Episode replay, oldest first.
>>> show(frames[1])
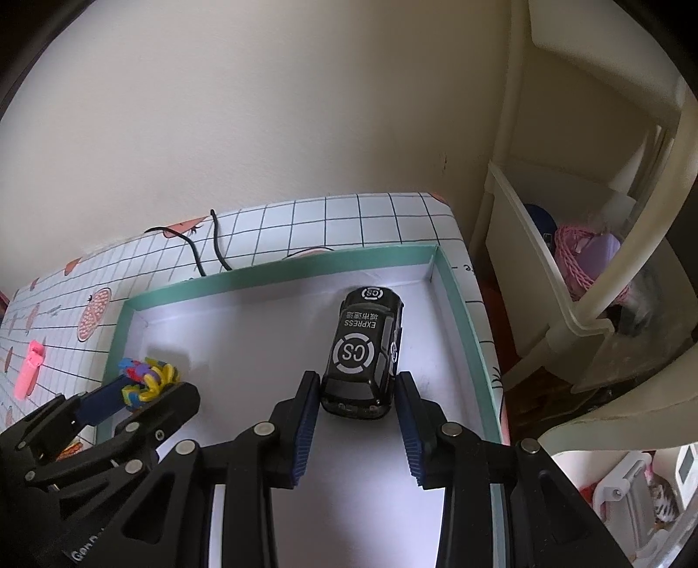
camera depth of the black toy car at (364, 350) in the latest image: 0.106 metres
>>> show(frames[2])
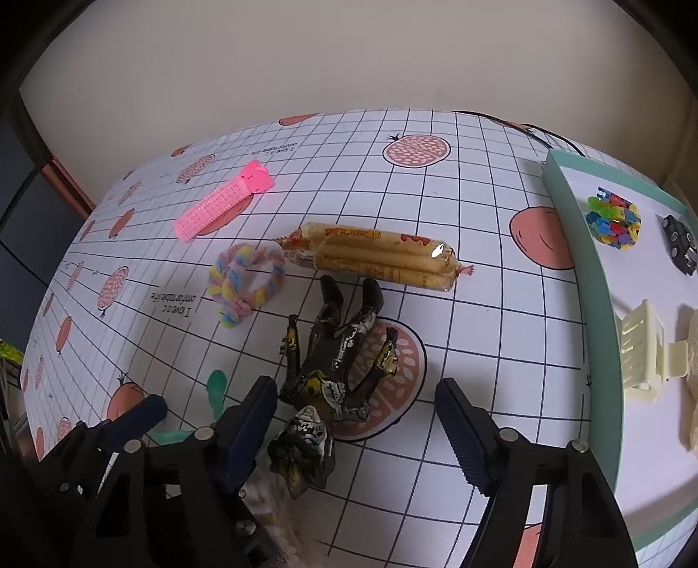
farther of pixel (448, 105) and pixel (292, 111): Pixel (292, 111)
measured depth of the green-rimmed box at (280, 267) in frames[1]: 0.152 metres
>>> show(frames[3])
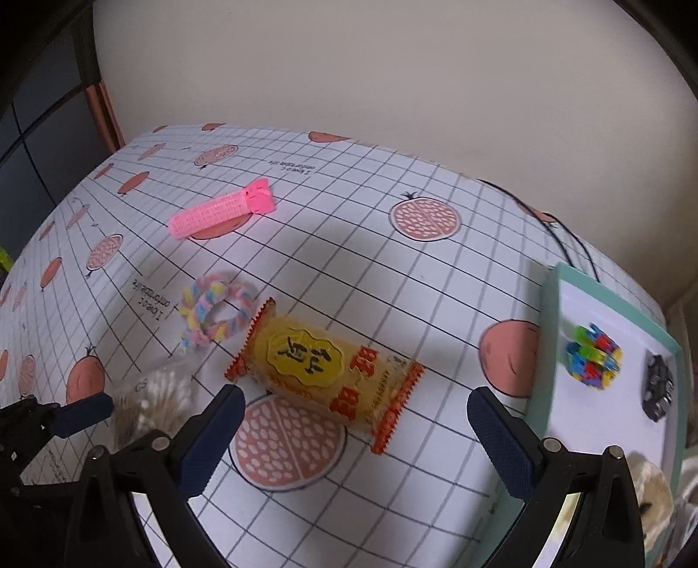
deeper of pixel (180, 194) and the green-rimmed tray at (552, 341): Pixel (180, 194)
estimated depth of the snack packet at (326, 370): 0.132 metres
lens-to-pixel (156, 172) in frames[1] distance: 0.242 metres
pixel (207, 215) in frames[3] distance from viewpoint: 0.209 metres
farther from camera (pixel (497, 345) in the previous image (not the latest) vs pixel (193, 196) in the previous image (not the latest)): Pixel (193, 196) in the previous image (not the latest)
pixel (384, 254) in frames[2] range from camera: 0.120 metres
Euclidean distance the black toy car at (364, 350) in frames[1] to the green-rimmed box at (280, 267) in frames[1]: 0.078 metres
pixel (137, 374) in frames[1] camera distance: 0.109 metres
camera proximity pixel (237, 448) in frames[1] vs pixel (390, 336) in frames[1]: Pixel (237, 448) in frames[1]
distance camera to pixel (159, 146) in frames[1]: 0.214 metres
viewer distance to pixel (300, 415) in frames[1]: 0.083 metres
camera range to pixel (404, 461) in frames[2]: 0.110 metres
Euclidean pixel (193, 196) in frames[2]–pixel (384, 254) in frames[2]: 0.275 metres
